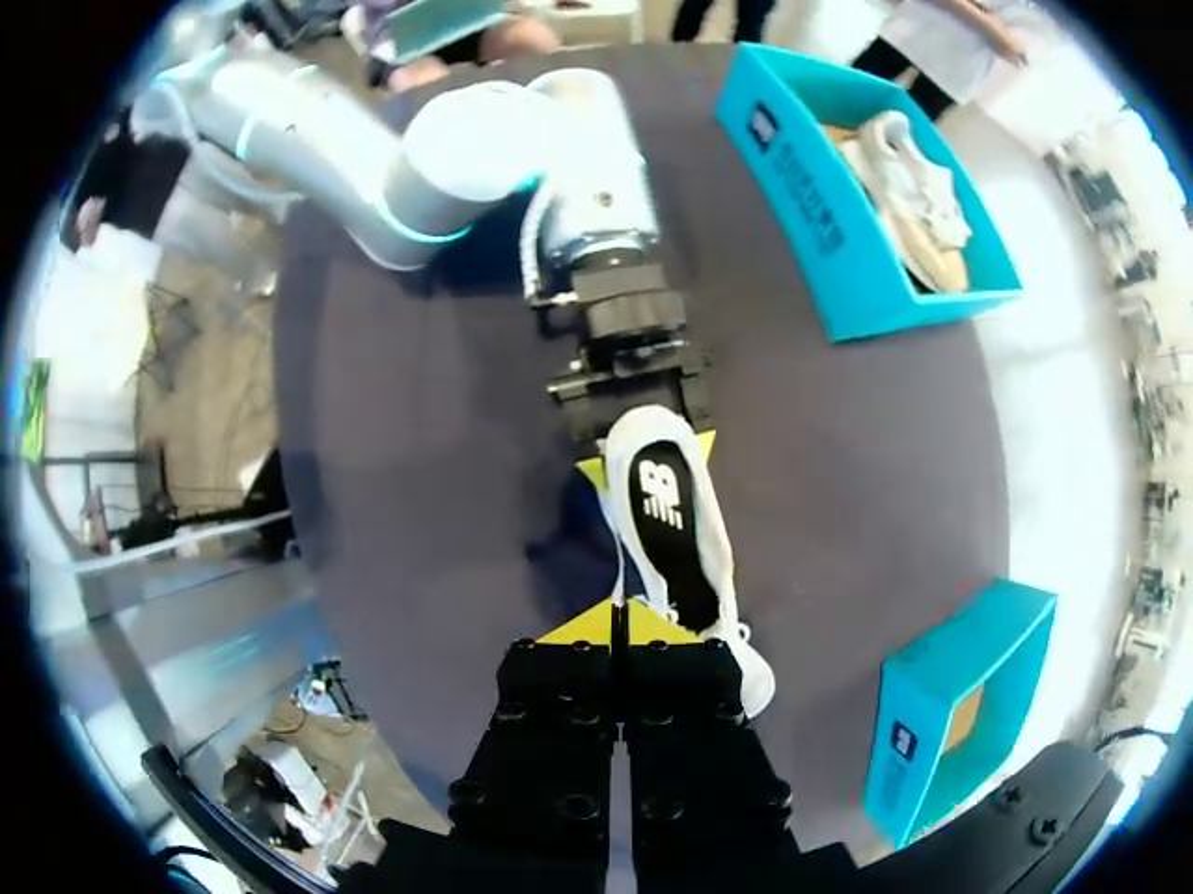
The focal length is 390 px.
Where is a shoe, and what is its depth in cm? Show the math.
Location: (664, 513)
Opposite edges: (642, 579), (729, 551)
Span in pixels = sqrt((729 - 642)^2 + (579 - 551)^2) = 91 px
Physical span ≈ 6.9 cm
Depth = focal length * physical span / span in pixels = 390 * 6.9 / 91 = 29.6 cm
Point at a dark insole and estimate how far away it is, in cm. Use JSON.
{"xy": [660, 475], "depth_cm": 32.1}
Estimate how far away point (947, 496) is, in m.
0.39
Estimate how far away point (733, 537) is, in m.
0.37
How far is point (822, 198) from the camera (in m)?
0.29
